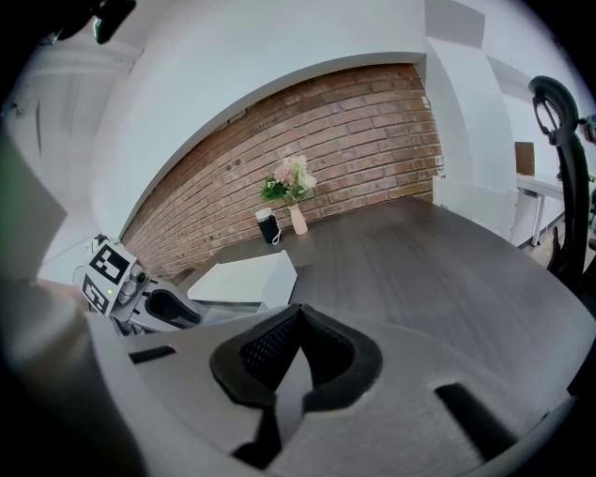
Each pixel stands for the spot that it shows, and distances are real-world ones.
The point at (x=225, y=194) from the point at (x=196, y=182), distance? 255mm
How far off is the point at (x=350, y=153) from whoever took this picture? 568mm
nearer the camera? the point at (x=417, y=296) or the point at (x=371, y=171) the point at (x=417, y=296)
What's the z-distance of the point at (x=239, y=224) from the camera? 845mm
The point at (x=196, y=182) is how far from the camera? 778mm
